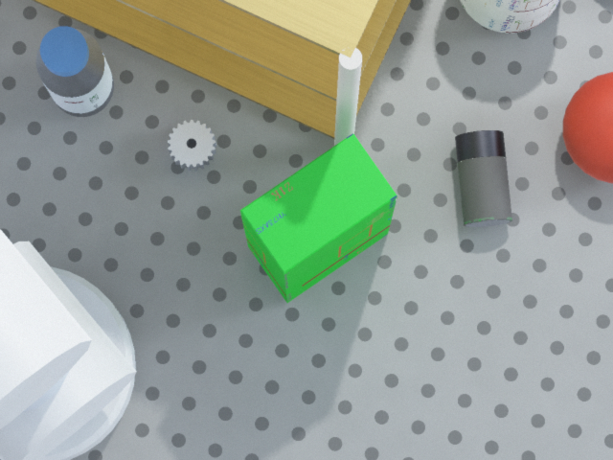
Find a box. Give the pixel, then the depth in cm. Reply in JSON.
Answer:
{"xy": [319, 218], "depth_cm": 140.2}

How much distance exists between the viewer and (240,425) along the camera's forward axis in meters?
1.57

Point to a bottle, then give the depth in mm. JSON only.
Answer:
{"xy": [75, 71], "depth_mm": 1481}

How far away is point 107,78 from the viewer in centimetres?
155.1

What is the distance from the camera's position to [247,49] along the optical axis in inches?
57.11

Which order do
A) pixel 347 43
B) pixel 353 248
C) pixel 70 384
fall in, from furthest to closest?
1. pixel 353 248
2. pixel 70 384
3. pixel 347 43

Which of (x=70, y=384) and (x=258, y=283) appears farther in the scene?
(x=258, y=283)

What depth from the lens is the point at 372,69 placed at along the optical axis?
1.59 m

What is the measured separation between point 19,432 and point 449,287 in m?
0.32

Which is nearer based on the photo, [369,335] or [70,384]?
[70,384]

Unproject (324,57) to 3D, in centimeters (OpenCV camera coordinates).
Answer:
(1.1, -10.7, 145.0)

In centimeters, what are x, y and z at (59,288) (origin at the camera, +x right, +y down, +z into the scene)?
(-15.5, 3.7, 146.5)

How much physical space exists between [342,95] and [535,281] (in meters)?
0.26

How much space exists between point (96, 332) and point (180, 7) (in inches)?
8.27

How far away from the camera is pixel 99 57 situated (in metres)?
1.51

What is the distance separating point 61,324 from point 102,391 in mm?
257

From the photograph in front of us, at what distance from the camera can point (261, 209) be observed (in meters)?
1.40

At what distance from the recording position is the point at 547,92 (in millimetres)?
1596

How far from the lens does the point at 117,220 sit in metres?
1.58
